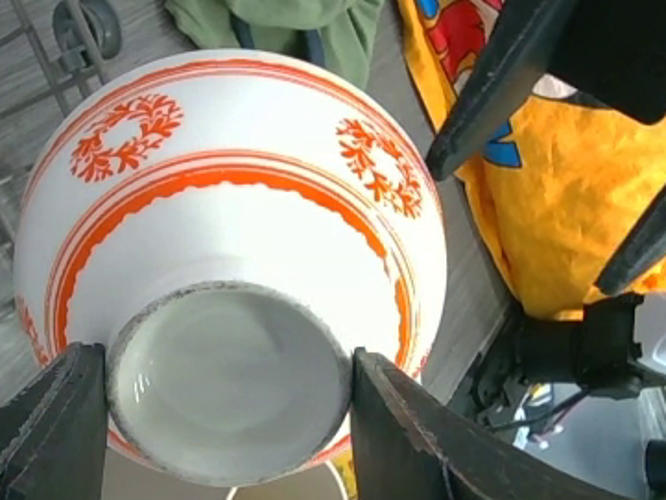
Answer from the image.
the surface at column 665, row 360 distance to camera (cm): 63
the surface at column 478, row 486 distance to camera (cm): 8
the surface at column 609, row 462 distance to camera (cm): 91
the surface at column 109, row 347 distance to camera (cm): 13
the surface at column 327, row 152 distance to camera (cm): 15
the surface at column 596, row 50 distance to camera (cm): 23
